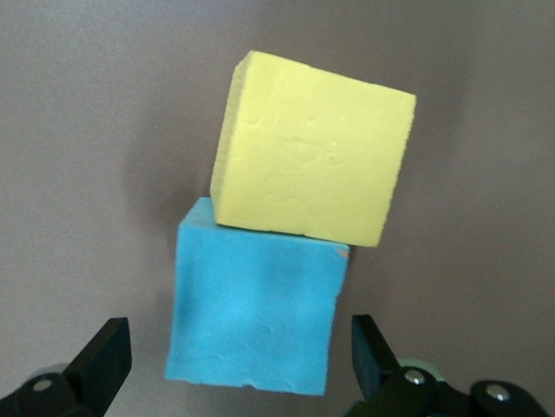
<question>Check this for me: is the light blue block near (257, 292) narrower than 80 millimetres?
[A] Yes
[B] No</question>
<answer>[A] Yes</answer>
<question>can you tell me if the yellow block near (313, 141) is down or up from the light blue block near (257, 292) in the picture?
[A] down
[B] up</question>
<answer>[B] up</answer>
